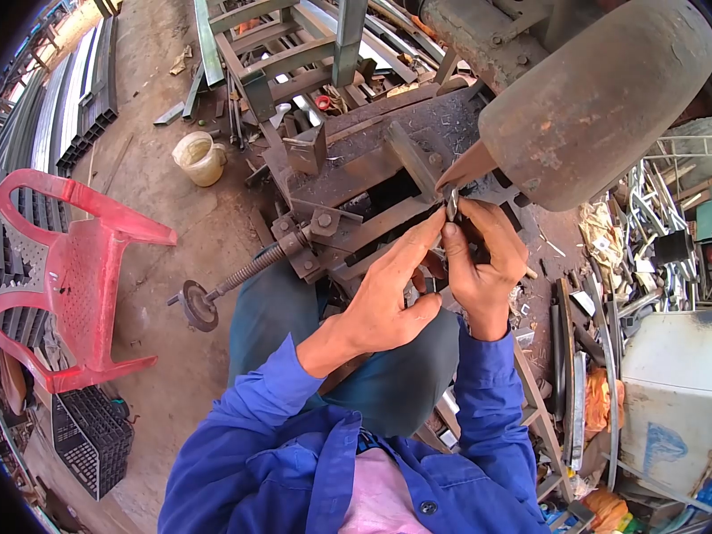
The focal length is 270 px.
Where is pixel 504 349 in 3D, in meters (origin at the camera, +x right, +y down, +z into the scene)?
(0.169, 0.096, 0.271)

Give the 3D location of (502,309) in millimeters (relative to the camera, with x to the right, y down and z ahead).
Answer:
(159, 47, 265)

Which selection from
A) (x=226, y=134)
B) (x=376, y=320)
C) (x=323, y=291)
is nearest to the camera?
(x=376, y=320)

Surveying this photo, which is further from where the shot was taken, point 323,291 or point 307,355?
point 323,291

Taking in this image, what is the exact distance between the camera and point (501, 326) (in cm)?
27.7

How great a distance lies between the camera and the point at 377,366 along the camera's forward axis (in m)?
0.496

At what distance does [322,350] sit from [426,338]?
0.796 feet

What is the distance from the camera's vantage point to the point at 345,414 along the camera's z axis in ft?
1.240

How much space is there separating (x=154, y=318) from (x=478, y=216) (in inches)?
40.23

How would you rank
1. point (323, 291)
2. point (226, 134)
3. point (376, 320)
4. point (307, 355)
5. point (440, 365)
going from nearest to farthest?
point (376, 320) < point (307, 355) < point (440, 365) < point (323, 291) < point (226, 134)

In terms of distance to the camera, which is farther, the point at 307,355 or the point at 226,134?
the point at 226,134

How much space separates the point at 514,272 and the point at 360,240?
30.2 cm

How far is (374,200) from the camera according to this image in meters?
0.651

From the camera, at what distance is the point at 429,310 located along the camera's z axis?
244mm

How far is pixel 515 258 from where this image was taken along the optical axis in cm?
20.4

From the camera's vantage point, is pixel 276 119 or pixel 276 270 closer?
pixel 276 270

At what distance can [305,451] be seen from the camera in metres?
0.227

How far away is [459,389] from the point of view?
337 mm

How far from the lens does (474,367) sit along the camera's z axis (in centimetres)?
29.7

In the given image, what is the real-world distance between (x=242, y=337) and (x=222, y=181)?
0.614m

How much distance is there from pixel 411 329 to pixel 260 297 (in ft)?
1.058

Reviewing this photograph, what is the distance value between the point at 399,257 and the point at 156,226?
0.821 metres

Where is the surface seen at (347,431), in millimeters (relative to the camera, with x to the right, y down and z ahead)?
(-14, 204, 297)
